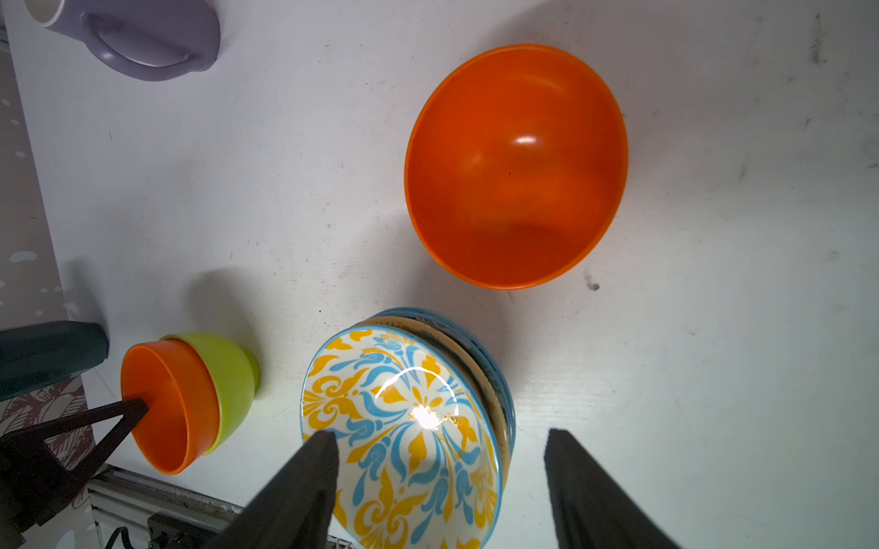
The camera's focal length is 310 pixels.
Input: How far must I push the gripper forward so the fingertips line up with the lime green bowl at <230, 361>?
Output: 16.2 centimetres forward.
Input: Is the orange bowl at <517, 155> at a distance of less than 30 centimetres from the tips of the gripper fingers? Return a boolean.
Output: true
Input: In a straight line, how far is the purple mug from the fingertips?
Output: I estimate 36.5 centimetres.
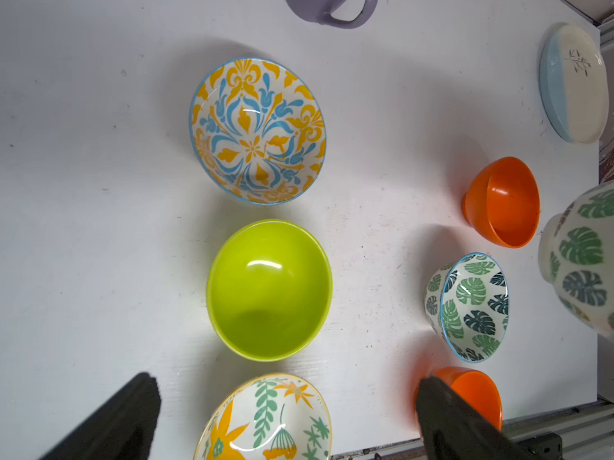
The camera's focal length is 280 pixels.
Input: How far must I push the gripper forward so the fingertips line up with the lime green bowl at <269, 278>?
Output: 16.6 centimetres forward.
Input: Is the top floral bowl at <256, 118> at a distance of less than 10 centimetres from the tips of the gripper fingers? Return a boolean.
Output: false
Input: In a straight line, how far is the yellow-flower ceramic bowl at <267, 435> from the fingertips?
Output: I estimate 23.4 centimetres.
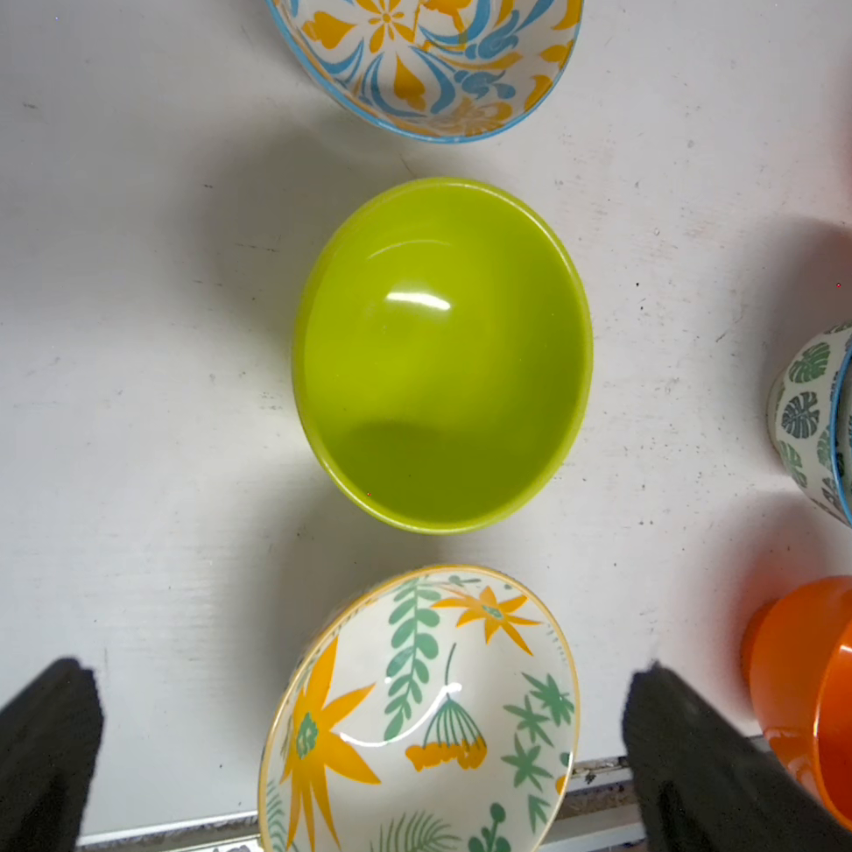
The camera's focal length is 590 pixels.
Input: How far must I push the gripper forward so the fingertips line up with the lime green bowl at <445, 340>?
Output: 15.8 centimetres forward.
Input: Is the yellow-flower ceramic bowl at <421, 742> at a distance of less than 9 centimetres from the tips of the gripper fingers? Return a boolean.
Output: false
